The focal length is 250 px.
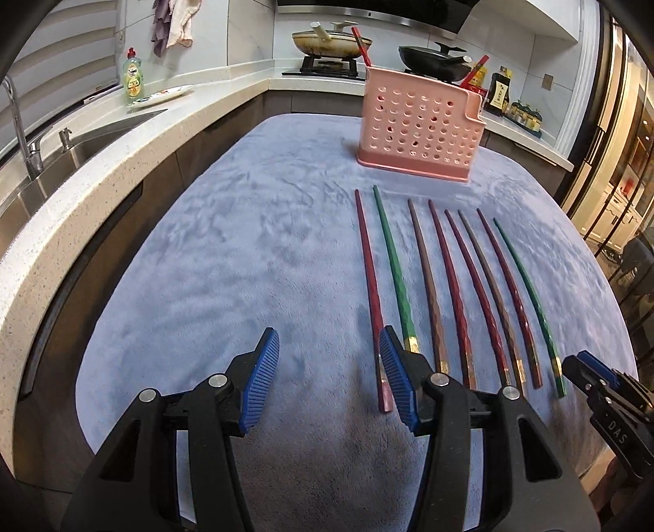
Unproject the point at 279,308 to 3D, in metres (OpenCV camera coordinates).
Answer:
(-0.035, 0.031, 0.178)

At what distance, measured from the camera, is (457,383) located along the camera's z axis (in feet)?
0.231

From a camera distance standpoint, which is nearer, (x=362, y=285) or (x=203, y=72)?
(x=362, y=285)

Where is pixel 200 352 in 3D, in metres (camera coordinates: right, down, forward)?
(-0.087, 0.059, 0.148)

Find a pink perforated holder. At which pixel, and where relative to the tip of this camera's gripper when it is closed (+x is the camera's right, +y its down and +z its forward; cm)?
[421,127], offset (12.7, -22.2, 15.7)

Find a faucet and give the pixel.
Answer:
[32,161]

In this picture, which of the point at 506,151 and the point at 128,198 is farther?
the point at 506,151

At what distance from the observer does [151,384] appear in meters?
0.126

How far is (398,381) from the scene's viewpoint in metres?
0.085

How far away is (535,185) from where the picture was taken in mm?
414

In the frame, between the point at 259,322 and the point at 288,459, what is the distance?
0.095m

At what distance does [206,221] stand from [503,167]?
1.952 feet

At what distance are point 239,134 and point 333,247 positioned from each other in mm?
514

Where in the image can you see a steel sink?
(82, 143)

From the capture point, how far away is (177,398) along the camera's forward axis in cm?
6.8

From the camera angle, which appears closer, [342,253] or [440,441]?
[440,441]

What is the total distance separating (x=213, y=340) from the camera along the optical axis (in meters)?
0.156

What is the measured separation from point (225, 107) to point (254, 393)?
538 millimetres

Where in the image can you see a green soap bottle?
(134, 78)

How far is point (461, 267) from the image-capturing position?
21.9cm

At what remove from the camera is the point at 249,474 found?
101mm

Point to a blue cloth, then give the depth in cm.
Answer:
[245, 246], 21.7 cm
